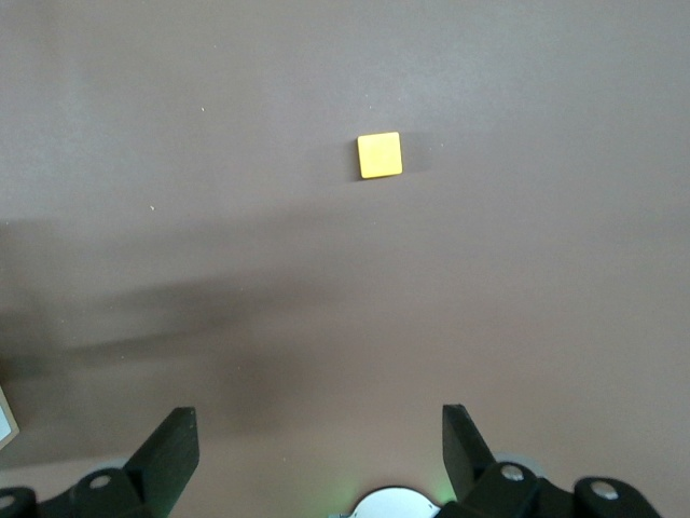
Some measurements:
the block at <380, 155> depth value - 20in
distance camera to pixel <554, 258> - 23in
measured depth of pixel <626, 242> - 23in
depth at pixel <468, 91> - 21in
